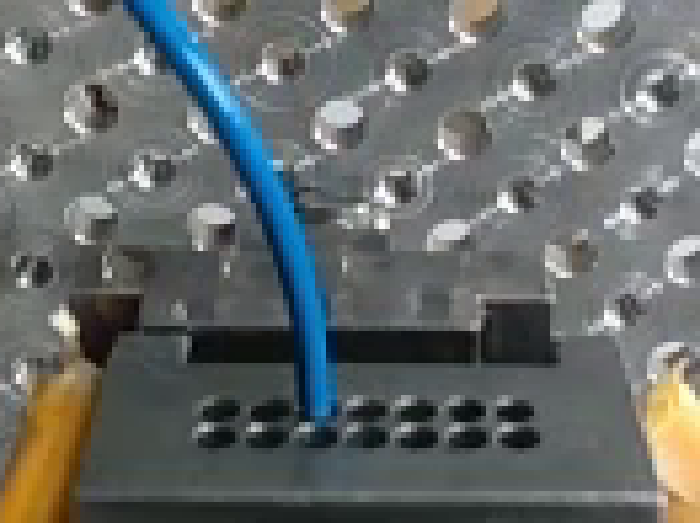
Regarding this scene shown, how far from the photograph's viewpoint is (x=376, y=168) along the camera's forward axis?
10.34 inches

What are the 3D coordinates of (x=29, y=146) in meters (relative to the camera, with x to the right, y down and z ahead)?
(-0.053, -0.019, 0.265)

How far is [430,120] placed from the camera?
0.847ft

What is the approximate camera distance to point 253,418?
0.13 meters

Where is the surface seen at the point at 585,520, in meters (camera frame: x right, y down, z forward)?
(0.017, 0.019, 0.117)

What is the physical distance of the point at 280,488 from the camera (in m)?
0.12

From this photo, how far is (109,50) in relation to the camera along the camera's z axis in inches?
9.98

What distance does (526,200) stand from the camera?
0.873 ft

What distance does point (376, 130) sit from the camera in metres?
0.26

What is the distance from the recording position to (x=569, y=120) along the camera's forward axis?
258 mm

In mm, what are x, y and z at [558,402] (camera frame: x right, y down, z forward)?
(16, 11, 127)

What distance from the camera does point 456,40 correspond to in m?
0.25
